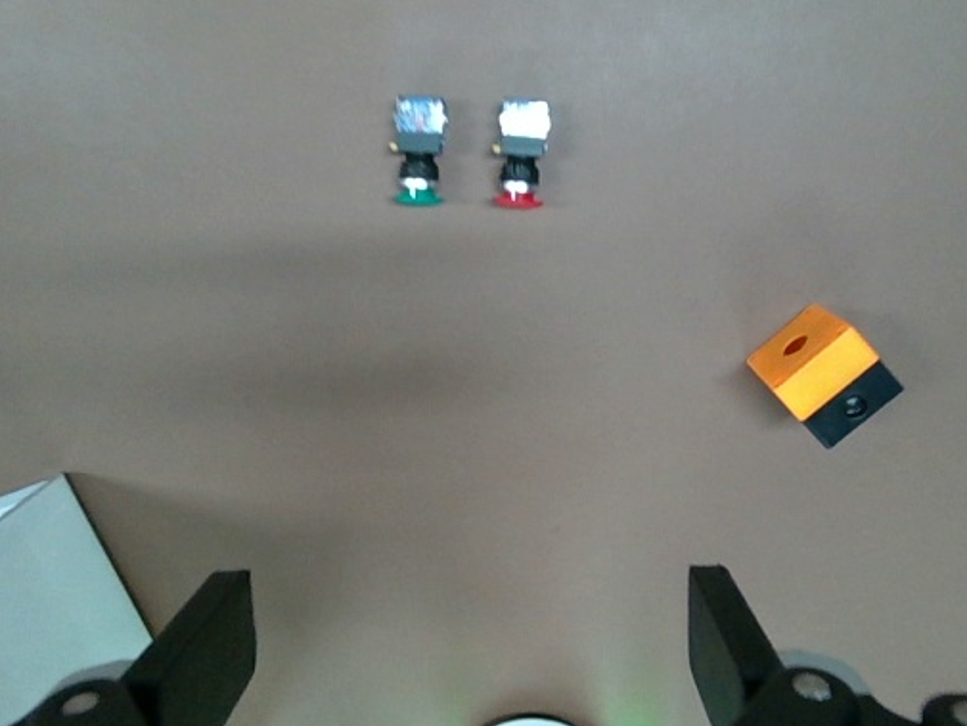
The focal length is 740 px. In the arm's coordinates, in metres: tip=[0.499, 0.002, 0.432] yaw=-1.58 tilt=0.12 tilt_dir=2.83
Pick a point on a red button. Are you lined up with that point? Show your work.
Red button: at (519, 154)
Where the gripper would land: (519, 261)
Gap right in the image ≈ 0.001 m
Gap up in the image ≈ 0.085 m
Image right, in the arm's axes = (cos(yaw), sin(yaw)) = (cos(-1.58), sin(-1.58)) = (-0.009, -1.000)
Image up, in the arm's axes = (-sin(yaw), cos(yaw)) = (1.000, -0.009)
Move = gap right × image right + gap up × image up = 0.001 × (-0.009, -1.000) + 0.085 × (1.000, -0.009) = (0.085, -0.002) m
New position = tip + move = (0.499, 0.002) + (0.085, -0.002) = (0.584, 0.000) m
Length of the move = √(0.085² + (-0.002)²) = 0.085 m
Lined up (within 0.02 m)? 0.085 ≥ 0.02, so no
